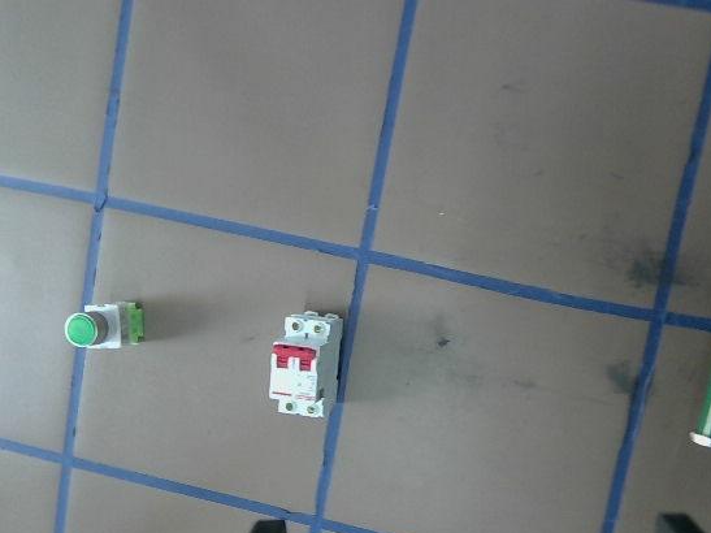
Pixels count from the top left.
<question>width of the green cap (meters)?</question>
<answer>Approximately 0.025 meters.</answer>
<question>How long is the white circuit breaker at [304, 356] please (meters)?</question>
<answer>Approximately 0.083 meters.</answer>
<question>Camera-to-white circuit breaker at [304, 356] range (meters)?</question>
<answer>Approximately 0.448 meters.</answer>
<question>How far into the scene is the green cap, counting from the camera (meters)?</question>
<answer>Approximately 0.470 meters.</answer>
